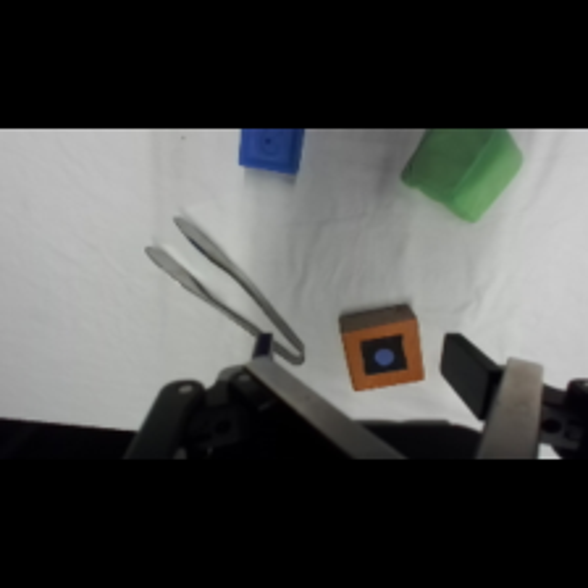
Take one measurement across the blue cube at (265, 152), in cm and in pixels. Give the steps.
Actual size ≈ 5.6 cm
Edge pixels: (240, 152), (300, 152)
Apparent size = 300 - 240 = 60 px
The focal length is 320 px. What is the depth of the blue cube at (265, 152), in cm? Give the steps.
Depth = focal length × actual size / apparent size = 320 × 5.6 / 60 = 29.9 cm
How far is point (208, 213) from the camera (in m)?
0.364
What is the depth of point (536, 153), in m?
0.330
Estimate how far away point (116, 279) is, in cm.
39.7
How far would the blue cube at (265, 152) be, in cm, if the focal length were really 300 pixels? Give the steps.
Depth = focal length × actual size / apparent size = 300 × 5.6 / 60 = 28.0 cm
